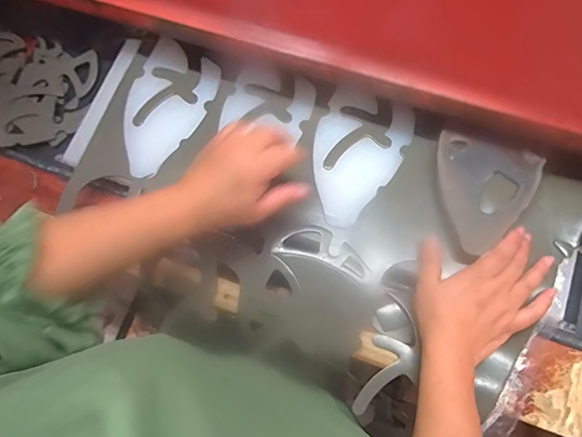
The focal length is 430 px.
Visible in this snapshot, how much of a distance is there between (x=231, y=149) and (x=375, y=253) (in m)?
0.186

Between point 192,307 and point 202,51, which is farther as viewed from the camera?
point 202,51

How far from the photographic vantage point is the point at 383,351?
43.5 cm

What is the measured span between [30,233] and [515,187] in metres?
0.456

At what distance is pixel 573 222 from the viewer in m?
0.457

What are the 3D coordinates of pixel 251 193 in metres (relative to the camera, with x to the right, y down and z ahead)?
(-0.037, -0.023, 0.400)

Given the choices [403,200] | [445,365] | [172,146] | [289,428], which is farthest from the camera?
[172,146]

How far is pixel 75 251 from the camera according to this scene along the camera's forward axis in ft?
1.178

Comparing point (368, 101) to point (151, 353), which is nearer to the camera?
point (151, 353)

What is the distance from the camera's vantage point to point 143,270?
49.3cm

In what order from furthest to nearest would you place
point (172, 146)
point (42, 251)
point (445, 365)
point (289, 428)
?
point (172, 146)
point (445, 365)
point (42, 251)
point (289, 428)

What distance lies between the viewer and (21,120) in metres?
0.604

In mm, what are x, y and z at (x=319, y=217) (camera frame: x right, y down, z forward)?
(32, 0, 481)

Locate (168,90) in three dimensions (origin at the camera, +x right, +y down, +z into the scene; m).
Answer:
(-0.154, -0.161, 0.561)

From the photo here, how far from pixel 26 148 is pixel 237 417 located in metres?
0.501

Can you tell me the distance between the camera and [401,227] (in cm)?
46.3

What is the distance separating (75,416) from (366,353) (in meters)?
0.279

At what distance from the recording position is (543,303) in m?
0.415

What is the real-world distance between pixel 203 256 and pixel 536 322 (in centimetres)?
36.1

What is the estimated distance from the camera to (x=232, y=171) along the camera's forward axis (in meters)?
0.395

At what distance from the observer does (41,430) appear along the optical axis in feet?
0.752

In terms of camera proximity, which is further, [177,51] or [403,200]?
[177,51]

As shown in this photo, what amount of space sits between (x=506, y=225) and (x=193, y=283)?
34.2 centimetres
